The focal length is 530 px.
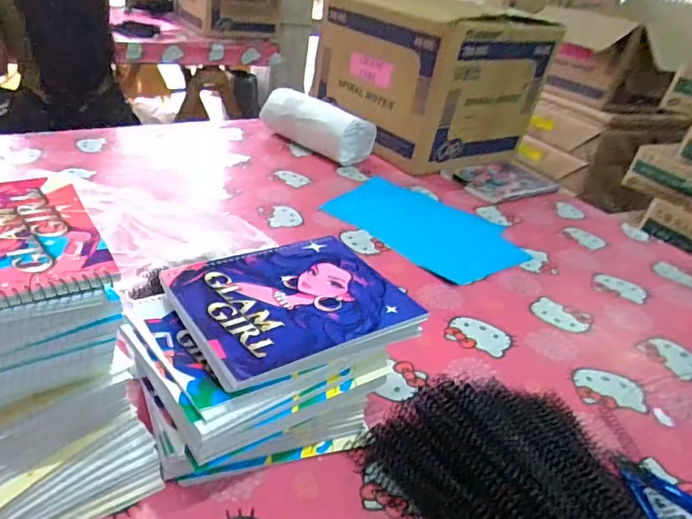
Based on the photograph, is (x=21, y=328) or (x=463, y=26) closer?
(x=21, y=328)

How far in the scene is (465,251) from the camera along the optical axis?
0.91 m

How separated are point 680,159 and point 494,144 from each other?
845 mm

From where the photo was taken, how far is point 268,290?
0.47 metres

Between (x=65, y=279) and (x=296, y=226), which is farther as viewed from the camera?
(x=296, y=226)

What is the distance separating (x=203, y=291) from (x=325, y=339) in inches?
4.61

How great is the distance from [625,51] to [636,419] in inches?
64.70

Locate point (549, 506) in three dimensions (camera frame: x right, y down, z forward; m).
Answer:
(0.158, 0.196, 0.433)

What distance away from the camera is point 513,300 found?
2.657ft

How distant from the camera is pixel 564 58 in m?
2.07

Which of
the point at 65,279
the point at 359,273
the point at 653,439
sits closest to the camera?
the point at 65,279

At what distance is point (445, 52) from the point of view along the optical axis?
3.406 ft

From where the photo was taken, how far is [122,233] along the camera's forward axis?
653 millimetres

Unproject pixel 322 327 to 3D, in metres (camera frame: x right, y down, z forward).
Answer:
(-0.021, 0.057, 0.442)

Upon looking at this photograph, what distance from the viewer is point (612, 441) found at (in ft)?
1.91

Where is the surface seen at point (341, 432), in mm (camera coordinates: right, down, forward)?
(-5, 173, 525)

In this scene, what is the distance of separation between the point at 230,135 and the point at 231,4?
111.9 cm

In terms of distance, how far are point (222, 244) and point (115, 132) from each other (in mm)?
621

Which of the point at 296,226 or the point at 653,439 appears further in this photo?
the point at 296,226

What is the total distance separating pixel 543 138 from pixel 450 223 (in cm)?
147.6

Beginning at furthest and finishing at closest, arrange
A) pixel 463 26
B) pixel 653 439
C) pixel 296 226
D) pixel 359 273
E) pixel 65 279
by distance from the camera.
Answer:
1. pixel 463 26
2. pixel 296 226
3. pixel 653 439
4. pixel 359 273
5. pixel 65 279

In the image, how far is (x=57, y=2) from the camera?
53.32 inches

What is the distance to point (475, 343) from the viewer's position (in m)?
0.71
